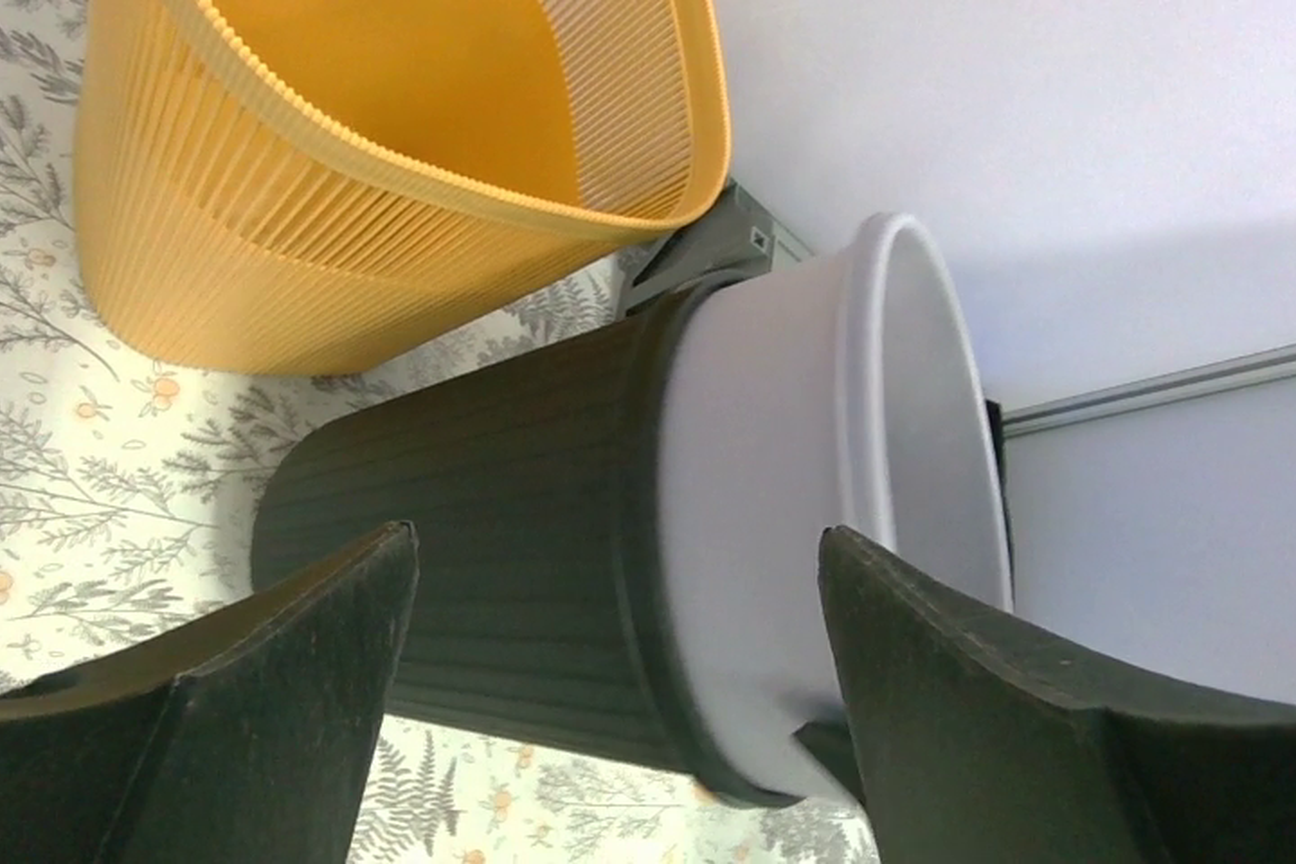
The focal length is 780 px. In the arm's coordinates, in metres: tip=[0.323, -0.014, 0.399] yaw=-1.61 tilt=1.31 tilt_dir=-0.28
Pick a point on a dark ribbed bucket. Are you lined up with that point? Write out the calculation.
Dark ribbed bucket: pixel (506, 458)
Spot straight below the gripper: (156, 649)
Gap right in the picture ≈ 0.066 m
Gap up in the picture ≈ 0.068 m
Picture right, in the arm's axes = (cos(yaw), sin(yaw)) = (cos(-1.61), sin(-1.61)) = (-0.039, -0.999)
Picture up, in the arm's axes = (-sin(yaw), cos(yaw)) = (0.999, -0.039)
Move = gap right × picture right + gap up × picture up = 0.066 × (-0.039, -0.999) + 0.068 × (0.999, -0.039) = (0.065, -0.069) m
Target = tip + move = (0.323, -0.014) + (0.065, -0.069) = (0.388, -0.083) m
Distance to move = √(0.065² + (-0.069)²) = 0.095 m
Lined up (within 0.02 m)? 0.095 ≥ 0.02, so no
